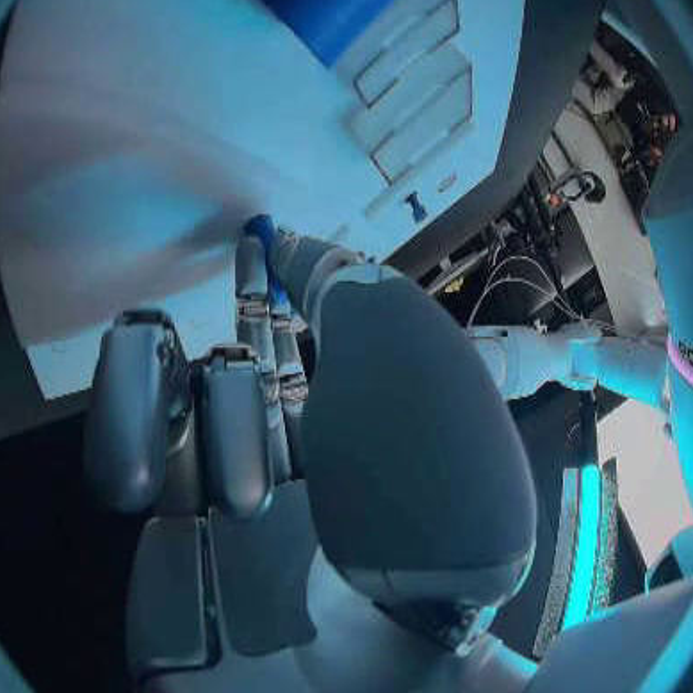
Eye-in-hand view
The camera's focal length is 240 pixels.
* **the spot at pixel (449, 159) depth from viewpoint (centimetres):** 18
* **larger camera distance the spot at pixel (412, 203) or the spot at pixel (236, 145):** spot at pixel (412, 203)
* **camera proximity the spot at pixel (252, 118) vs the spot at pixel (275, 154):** spot at pixel (252, 118)
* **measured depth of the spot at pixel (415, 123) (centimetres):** 11
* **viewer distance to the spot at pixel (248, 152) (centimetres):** 9
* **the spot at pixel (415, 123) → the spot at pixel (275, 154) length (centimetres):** 8
